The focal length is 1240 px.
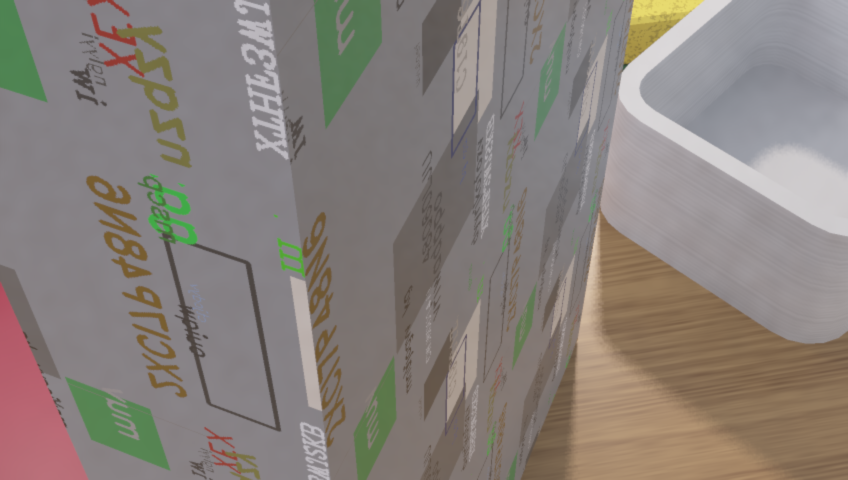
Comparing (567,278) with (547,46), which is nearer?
(547,46)

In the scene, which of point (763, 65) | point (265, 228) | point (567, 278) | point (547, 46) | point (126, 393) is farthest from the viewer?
point (763, 65)

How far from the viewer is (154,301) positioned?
172 mm

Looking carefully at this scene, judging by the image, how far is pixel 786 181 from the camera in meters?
0.51

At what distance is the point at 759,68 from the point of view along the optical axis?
553 mm

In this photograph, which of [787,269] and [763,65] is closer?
[787,269]

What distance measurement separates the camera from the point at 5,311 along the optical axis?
18.55 inches

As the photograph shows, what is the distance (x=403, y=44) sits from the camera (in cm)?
16.1

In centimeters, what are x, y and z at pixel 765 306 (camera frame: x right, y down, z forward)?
(12.7, 2.5, 46.2)

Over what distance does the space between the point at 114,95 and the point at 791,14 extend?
1.456ft

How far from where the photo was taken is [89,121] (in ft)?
0.48

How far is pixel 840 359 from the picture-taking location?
460mm

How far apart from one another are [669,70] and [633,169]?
4.4cm

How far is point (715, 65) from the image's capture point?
1.698 feet

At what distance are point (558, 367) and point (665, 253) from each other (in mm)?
80

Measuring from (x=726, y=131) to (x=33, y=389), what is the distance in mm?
299

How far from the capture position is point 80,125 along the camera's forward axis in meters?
0.15

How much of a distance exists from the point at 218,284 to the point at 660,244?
1.129 ft

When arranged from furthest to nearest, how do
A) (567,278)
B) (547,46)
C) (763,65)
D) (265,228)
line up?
(763,65)
(567,278)
(547,46)
(265,228)

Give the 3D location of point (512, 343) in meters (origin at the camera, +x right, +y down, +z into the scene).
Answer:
(0.023, 0.027, 0.321)

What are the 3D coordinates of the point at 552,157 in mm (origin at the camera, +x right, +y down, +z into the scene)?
(30, -19, 292)

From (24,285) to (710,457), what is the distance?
0.30 meters
